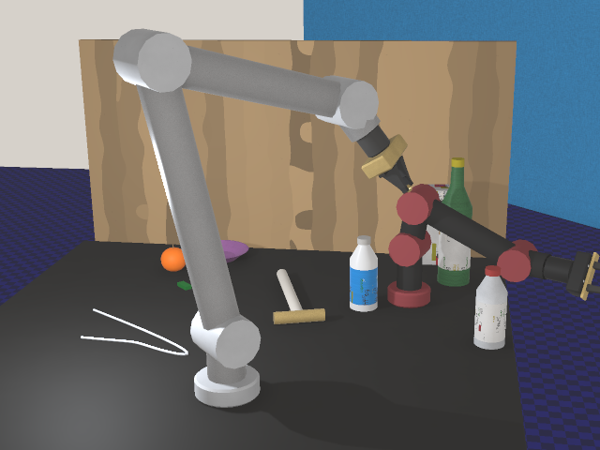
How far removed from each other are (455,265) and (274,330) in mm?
489

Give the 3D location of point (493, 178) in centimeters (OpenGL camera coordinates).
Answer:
(50.9, 12.2, -238.6)

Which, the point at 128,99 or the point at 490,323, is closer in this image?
the point at 490,323

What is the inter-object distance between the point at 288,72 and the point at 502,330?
2.221 ft

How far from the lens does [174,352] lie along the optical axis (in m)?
1.808

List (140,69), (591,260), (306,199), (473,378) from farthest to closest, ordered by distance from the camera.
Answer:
(306,199) → (591,260) → (473,378) → (140,69)

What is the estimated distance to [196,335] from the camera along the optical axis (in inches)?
63.57

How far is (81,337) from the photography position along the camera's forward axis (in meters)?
1.888

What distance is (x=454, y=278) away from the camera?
2.145 m

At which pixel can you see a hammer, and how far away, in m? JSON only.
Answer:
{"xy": [294, 306], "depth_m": 1.982}

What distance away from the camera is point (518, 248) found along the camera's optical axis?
77.35 inches

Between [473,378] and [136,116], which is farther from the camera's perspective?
[136,116]

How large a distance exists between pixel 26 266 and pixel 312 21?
11.049ft

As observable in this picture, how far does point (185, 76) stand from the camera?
140.2 cm

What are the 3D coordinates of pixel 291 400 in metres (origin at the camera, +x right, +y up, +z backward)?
(-0.016, -0.314, -1.621)

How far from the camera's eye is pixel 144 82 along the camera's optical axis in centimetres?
137.0

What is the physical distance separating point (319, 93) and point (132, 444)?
2.248 feet

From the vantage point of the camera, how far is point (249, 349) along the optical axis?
1.595 m
